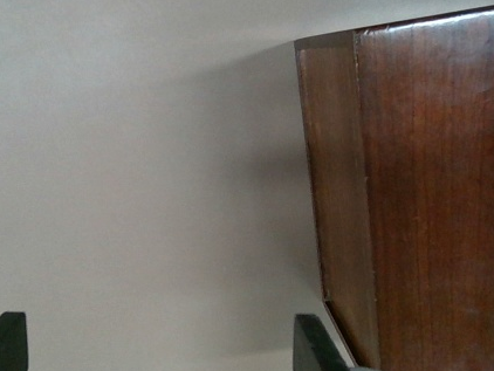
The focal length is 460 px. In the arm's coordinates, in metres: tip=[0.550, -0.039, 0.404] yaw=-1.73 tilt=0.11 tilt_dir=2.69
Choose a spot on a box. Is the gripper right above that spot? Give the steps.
Box: pixel (455, 221)
Spot straight below the gripper: (190, 153)
Gap right in the image ~ 0.215 m
Gap up in the image ~ -0.022 m
Image right, in the arm's axes = (cos(yaw), sin(yaw)) = (cos(-1.73), sin(-1.73)) = (-0.159, -0.987)
Image up, in the arm's axes = (-sin(yaw), cos(yaw)) = (0.987, -0.159)
Move = gap right * image right + gap up * image up = 0.215 * (-0.159, -0.987) + (-0.022) * (0.987, -0.159) = (-0.056, -0.209) m
Target = tip + move = (0.550, -0.039) + (-0.056, -0.209) = (0.494, -0.248) m
Length of the move = sqrt((-0.056)**2 + (-0.209)**2) = 0.216 m
Lined up (within 0.02 m)? 0.216 >= 0.02, so no
